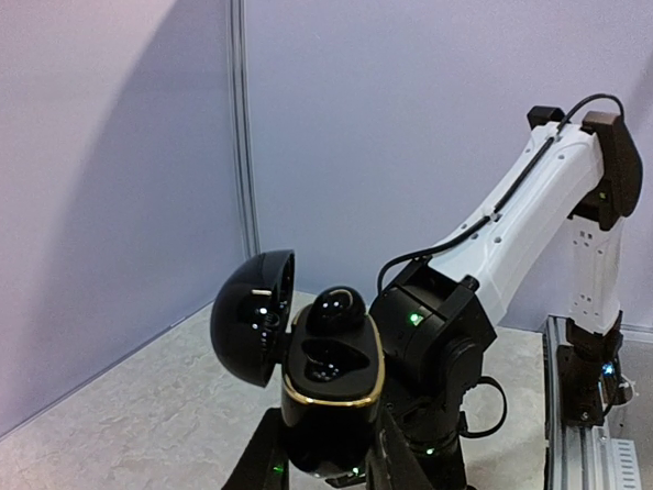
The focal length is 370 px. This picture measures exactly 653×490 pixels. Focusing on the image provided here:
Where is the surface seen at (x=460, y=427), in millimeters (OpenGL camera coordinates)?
(120, -165, -296)

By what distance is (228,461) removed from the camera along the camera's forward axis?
41.8cm

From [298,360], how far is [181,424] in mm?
507

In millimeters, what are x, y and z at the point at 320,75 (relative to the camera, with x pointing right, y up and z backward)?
(-13, 363, -746)

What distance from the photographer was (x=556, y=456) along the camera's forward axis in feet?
1.231

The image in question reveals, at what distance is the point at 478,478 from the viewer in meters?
0.372

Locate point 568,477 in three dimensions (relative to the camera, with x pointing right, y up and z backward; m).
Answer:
(0.302, -0.294, -0.340)

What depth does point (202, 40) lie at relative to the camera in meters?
0.712

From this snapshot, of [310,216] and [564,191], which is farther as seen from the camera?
[310,216]

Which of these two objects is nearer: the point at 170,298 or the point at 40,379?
the point at 40,379

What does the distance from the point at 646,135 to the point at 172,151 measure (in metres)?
0.925

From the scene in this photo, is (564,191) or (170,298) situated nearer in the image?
(564,191)

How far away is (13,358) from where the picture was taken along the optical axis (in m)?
0.434

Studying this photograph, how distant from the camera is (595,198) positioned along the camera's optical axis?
297 millimetres

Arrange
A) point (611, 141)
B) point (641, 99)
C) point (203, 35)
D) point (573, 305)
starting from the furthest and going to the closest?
1. point (203, 35)
2. point (641, 99)
3. point (573, 305)
4. point (611, 141)

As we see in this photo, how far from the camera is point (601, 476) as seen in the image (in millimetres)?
323

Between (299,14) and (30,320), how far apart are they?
2.612 ft

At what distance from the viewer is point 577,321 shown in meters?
0.425

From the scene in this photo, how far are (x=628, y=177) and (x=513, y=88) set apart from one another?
1.302 ft

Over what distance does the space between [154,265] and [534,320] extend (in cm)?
80.2

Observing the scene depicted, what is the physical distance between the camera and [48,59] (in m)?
0.422

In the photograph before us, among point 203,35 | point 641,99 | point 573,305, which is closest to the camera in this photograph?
point 573,305

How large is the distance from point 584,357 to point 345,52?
0.710 metres
